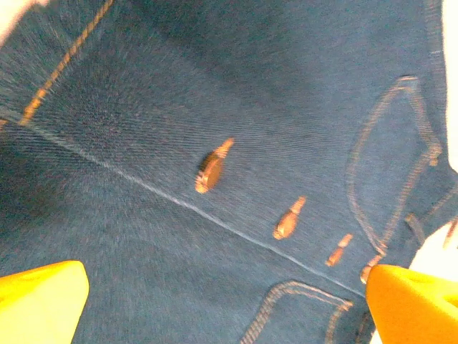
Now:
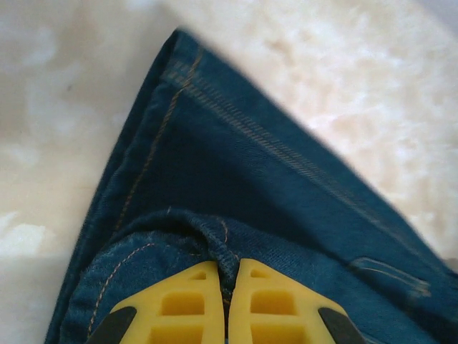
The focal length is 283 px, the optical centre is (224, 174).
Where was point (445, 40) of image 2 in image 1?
out of view
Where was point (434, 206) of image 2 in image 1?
out of view
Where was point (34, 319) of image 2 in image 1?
out of view
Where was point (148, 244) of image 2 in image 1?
out of view
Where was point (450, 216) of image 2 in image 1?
out of view
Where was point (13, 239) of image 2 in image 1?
out of view
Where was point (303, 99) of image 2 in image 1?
out of view
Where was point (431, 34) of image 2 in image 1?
out of view
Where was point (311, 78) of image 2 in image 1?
out of view
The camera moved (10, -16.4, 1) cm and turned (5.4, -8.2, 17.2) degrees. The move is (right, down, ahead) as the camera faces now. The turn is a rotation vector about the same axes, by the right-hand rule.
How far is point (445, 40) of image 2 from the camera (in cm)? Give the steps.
Same point in image 1: out of view, so can't triangulate
Estimated depth ≈ 31.4 cm
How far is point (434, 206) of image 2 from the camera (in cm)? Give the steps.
Same point in image 1: out of view, so can't triangulate
Estimated depth ≈ 31.3 cm
